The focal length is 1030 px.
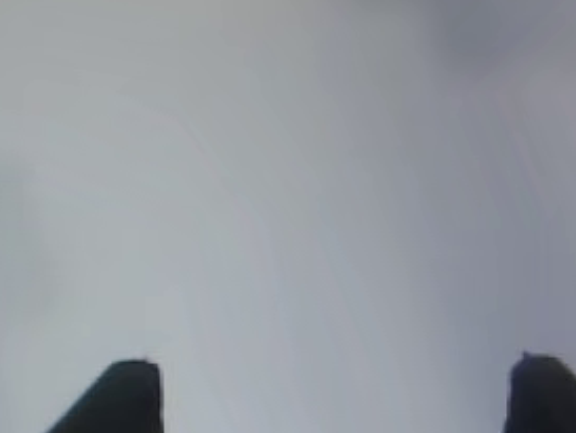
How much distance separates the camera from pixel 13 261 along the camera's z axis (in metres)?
0.329

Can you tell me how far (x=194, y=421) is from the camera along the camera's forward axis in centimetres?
32.2

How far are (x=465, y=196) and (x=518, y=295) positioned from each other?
1.34 inches

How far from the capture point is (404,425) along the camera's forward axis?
1.041ft

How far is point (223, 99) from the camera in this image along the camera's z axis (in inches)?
12.88

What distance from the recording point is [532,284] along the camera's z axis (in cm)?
31.7

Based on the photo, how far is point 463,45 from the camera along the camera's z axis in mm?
323

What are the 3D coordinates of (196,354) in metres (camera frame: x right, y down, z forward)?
(-0.028, 0.042, 0.323)

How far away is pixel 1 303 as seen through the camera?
328mm

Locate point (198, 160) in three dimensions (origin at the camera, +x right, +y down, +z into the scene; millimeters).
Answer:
(-28, -18, 326)

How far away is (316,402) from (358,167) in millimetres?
73

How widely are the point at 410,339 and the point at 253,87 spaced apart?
93 mm

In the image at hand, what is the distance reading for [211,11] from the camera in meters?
0.329

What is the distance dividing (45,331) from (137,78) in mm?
84

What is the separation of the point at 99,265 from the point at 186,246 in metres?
0.028

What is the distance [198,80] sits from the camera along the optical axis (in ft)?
1.076

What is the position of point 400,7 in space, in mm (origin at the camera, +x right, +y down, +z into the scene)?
(36, -67, 325)

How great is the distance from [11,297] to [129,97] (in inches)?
2.85
